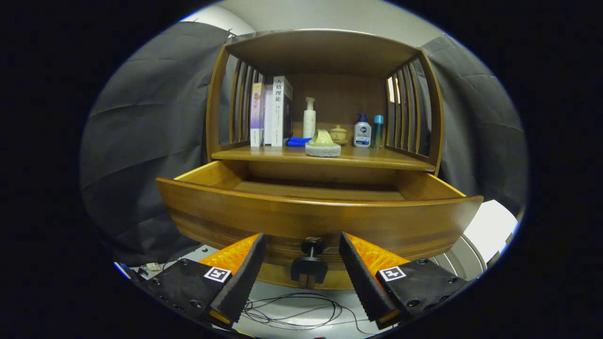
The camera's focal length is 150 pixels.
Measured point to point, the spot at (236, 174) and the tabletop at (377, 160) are three hundred sixty-one millimetres apart.
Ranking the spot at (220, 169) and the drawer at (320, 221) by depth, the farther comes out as the spot at (220, 169).
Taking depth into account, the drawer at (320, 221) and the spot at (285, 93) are four hundred sixty-three millimetres apart.
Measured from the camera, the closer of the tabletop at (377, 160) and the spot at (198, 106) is the tabletop at (377, 160).
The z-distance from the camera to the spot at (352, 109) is five hundred fifty-five millimetres.
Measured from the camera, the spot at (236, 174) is four hundred four millimetres away.
